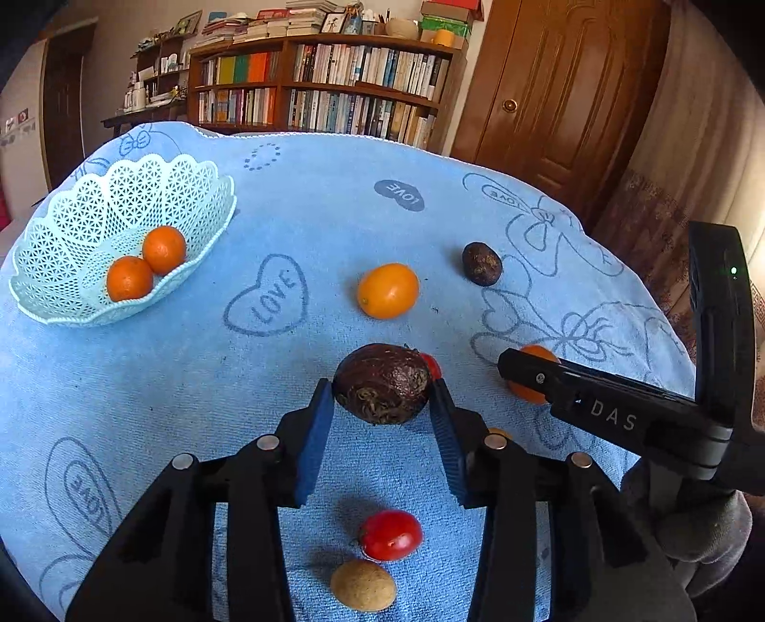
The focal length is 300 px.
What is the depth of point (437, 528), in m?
0.117
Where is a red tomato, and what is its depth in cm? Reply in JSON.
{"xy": [391, 534], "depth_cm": 9.7}
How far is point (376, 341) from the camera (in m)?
0.194
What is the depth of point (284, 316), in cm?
19.2
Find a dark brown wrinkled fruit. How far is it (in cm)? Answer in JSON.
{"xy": [381, 381], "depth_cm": 11.0}
